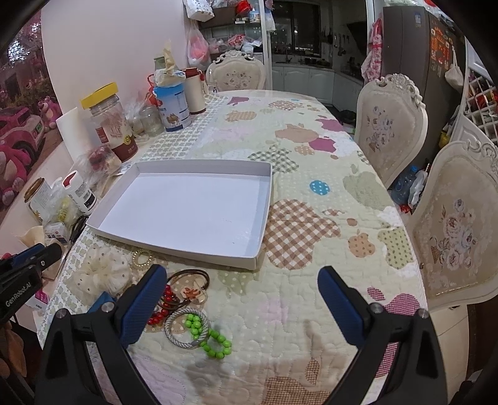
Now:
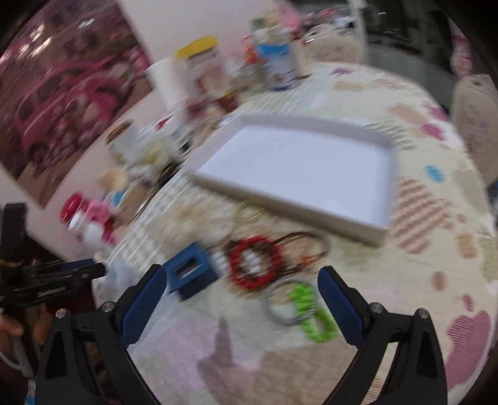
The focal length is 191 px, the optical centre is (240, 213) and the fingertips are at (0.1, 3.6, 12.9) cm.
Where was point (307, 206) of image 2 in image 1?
[186, 248]
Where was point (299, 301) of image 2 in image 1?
[192, 328]
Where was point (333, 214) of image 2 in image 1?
[208, 252]
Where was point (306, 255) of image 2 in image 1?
[189, 291]
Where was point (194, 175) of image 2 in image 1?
[97, 230]
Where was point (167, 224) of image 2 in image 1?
[81, 279]
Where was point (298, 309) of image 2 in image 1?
[193, 334]
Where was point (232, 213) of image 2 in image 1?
[129, 262]
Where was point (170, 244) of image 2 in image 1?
[88, 295]
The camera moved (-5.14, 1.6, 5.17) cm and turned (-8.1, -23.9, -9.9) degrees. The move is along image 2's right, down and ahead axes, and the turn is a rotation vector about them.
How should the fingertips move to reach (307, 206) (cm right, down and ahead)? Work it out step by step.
Match in image 1: (186, 248)
Lens distortion: too large to triangulate
Estimated depth: about 20.4 cm
Right of the camera: about 7.5 cm
Down from the camera: about -0.7 cm
From the fingertips = (right, down, depth) - fingertips = (7.5, -0.7, 20.4) - (0.1, 3.6, 12.9) = (7.4, -4.3, 7.5) cm
Between the fingers? no
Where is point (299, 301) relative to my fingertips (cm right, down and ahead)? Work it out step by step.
Match in image 1: (192, 328)
Lens distortion: too large to triangulate
Estimated depth: about 17.4 cm
Right of the camera: about 6.1 cm
Down from the camera: about 9.0 cm
From the fingertips = (right, down, depth) - fingertips = (6.1, 9.0, 17.4) - (0.1, 3.6, 12.9) = (6.0, 5.4, 4.5) cm
Between the fingers? no
